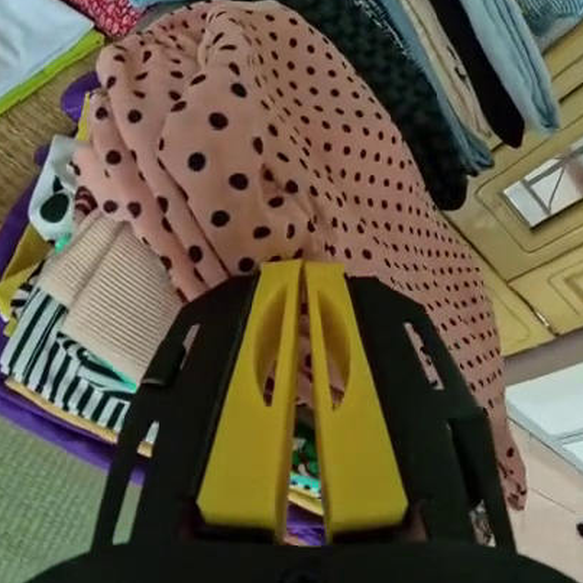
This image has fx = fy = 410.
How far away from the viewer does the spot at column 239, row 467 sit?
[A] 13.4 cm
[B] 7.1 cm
[B]
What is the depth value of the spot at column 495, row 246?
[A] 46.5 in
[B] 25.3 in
[A]
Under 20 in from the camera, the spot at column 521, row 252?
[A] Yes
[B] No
[B]
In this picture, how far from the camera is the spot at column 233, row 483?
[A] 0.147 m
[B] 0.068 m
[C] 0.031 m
[B]
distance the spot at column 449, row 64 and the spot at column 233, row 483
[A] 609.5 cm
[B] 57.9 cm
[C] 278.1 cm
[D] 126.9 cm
[B]
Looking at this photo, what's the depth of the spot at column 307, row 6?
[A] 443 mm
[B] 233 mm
[A]
